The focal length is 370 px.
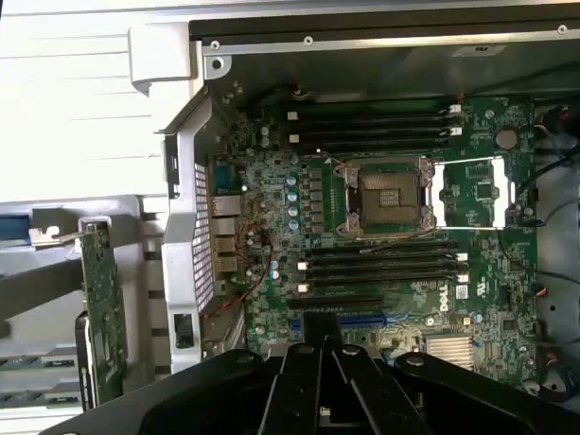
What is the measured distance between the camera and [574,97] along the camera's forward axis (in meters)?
0.347

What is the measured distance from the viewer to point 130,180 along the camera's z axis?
14.66 inches

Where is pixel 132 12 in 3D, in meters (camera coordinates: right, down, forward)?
(-0.153, -0.200, 0.364)

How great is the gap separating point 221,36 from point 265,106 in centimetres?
14.3

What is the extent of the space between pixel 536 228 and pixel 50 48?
0.504 metres

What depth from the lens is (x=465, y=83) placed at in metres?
0.307

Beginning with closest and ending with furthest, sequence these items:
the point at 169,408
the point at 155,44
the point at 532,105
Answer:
the point at 169,408 → the point at 155,44 → the point at 532,105

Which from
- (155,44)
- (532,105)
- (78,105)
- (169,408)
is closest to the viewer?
(169,408)

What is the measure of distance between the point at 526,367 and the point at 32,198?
0.519 meters

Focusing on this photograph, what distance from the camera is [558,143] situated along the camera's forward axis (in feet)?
1.147

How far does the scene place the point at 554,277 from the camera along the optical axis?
14.32 inches

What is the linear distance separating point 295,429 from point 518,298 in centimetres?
36.0

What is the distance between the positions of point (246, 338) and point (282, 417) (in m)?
0.297

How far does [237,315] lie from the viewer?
0.308 meters

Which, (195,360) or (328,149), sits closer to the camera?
(195,360)

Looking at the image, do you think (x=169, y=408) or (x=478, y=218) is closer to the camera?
(x=169, y=408)

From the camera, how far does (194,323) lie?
0.205 meters

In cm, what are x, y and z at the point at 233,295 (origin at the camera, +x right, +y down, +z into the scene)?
(-5.3, 7.3, 34.7)

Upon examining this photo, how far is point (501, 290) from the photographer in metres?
0.353

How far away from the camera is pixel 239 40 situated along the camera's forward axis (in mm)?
198

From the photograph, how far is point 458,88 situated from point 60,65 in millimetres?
378

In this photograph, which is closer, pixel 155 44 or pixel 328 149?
pixel 155 44

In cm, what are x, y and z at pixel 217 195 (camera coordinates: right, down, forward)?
(-6.4, -2.0, 33.0)
